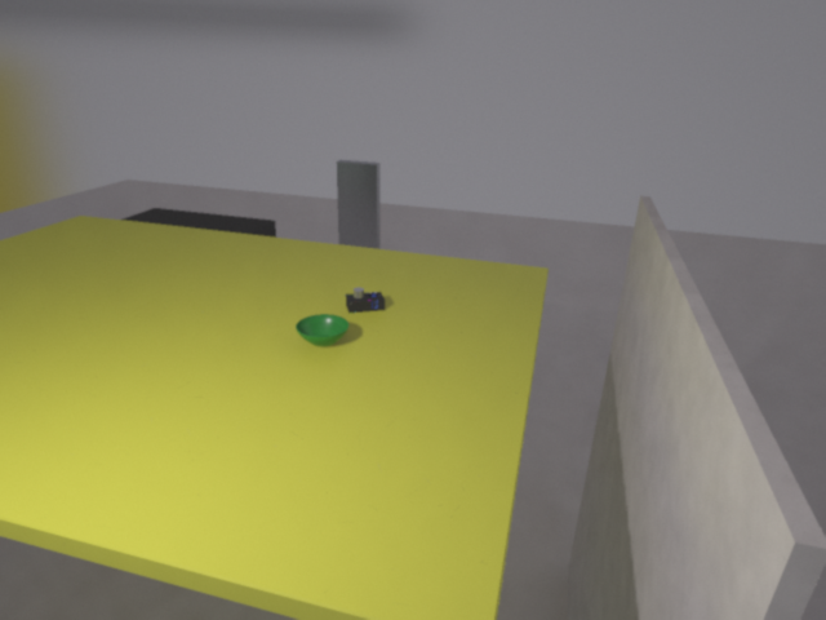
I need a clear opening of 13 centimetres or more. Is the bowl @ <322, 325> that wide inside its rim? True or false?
False.
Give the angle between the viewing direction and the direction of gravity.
66°.
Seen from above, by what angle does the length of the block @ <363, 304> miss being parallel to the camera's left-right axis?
15°.
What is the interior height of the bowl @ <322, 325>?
3 centimetres.
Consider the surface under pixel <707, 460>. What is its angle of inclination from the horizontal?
90°.
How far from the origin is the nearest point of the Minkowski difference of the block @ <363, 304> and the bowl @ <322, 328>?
8 centimetres.
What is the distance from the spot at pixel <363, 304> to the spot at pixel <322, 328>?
12 centimetres.
